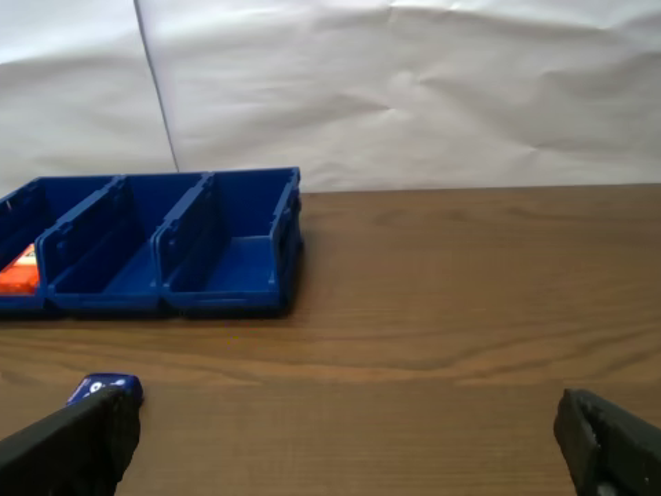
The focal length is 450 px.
- depth reading for the white backdrop at [466, 83]: 19 inches
- larger camera distance the point at [459, 385] or the point at [102, 222]: the point at [102, 222]
- depth reading for the point at [415, 61]: 19 inches
- depth reading for the point at [344, 254]: 19 inches
- camera depth of the point at [548, 57]: 18 inches
- the point at [445, 35] depth from viewpoint: 18 inches
